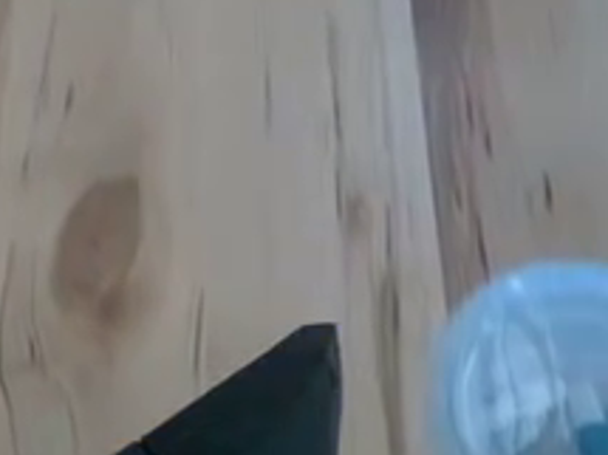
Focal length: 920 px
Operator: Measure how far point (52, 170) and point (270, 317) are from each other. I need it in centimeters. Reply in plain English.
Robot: Measured point to point, point (52, 170) and point (270, 317) are 5.6 centimetres apart.
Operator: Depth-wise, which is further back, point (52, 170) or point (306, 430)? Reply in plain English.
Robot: Of point (52, 170) and point (306, 430), the one sitting further away is point (52, 170).
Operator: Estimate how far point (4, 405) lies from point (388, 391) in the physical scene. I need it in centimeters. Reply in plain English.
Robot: Going straight from point (388, 391) to point (4, 405) covers 6.9 centimetres.
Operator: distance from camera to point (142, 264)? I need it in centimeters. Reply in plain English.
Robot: The z-distance from the camera to point (142, 264) is 17.9 centimetres.
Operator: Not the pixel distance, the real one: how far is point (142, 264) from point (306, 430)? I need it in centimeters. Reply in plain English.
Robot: Point (142, 264) and point (306, 430) sit about 9.6 centimetres from each other.
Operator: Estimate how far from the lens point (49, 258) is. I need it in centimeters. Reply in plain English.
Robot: Point (49, 258) appears at a camera distance of 18.4 centimetres.
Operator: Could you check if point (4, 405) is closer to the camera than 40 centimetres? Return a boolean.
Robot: True
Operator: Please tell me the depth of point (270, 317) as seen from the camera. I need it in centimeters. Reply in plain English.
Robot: From the look of it, point (270, 317) is 16.9 centimetres from the camera.
